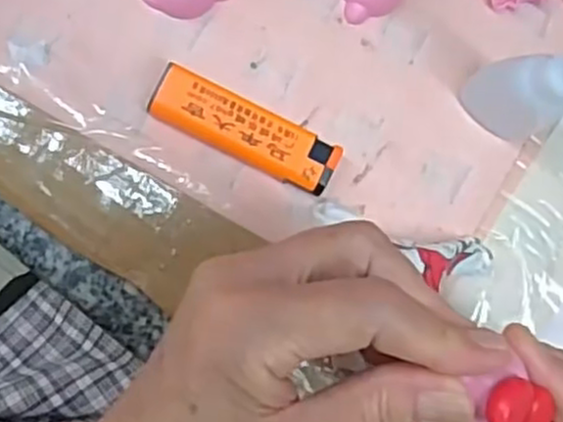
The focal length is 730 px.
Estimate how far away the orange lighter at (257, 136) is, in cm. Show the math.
Opposite edges: (156, 84), (332, 173)
True size ≈ 8.2 cm
Size in pixels = sqrt((332 - 156)^2 + (173 - 84)^2) = 197 px
Distance = focal length * true size / size in pixels = 730 * 8.2 / 197 = 30.4 cm
